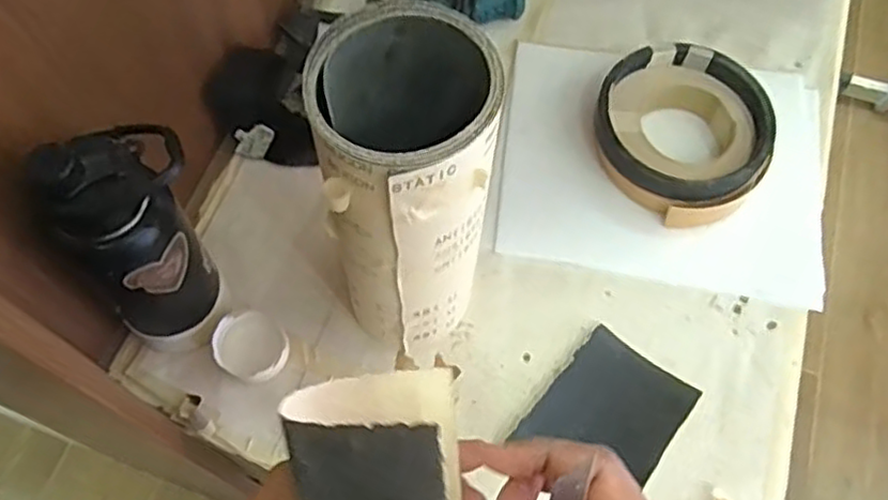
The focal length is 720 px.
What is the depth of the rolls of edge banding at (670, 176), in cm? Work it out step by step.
Edges: (684, 42), (684, 228)
Physical size ≈ 19.0 cm
Size in pixels = 228 - 42 = 186 px
Distance = focal length · physical size / size in pixels = 720 · 19.0 / 186 = 73.5 cm
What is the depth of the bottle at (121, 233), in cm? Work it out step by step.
Edges: (96, 130), (159, 343)
Physical size ≈ 17.1 cm
Size in pixels = √((159 - 96)² + (343 - 130)²) = 222 px
Distance = focal length · physical size / size in pixels = 720 · 17.1 / 222 = 55.5 cm
